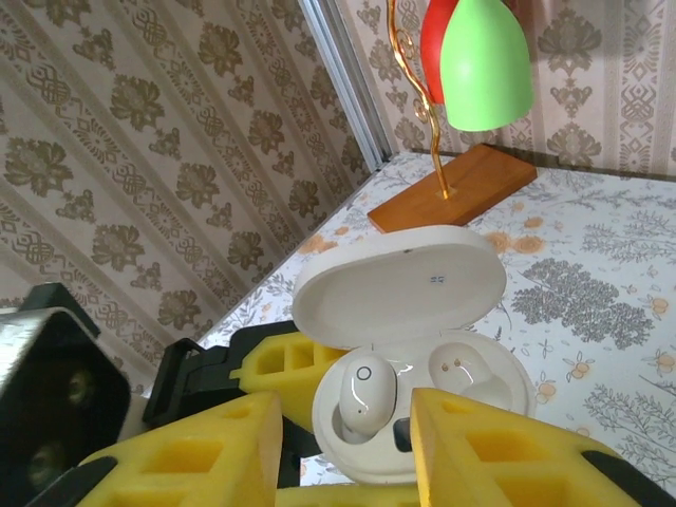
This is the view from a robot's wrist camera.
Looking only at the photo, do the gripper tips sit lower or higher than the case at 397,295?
Lower.
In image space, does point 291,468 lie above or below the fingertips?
Below.
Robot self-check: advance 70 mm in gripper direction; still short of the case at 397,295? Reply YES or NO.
NO.
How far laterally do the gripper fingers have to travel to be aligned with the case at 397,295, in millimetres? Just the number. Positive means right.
15
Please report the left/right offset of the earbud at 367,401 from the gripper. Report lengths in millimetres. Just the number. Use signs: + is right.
6
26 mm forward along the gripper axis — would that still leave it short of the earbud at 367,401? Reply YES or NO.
NO.
